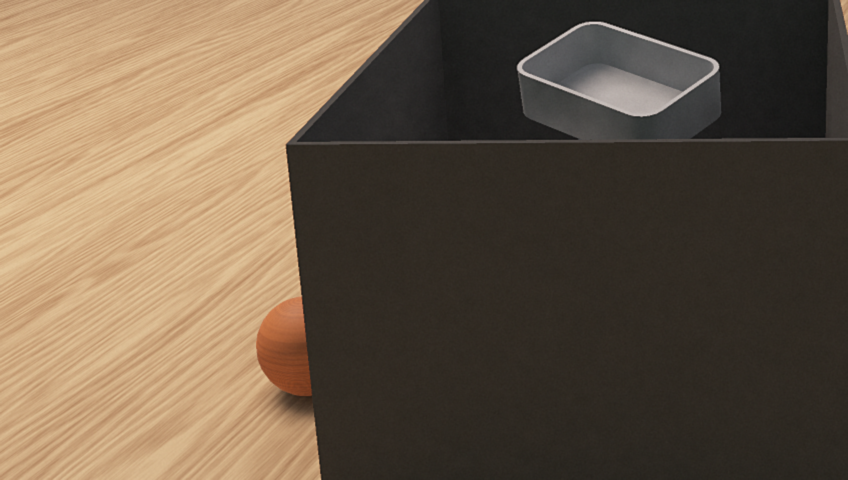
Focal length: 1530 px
estimated depth of point (793, 380) = 80 cm
point (371, 120) camera distance = 97 cm
distance from camera to point (725, 227) = 78 cm
camera-to-tray located at (620, 83) distance = 105 cm
point (207, 297) camera range = 121 cm
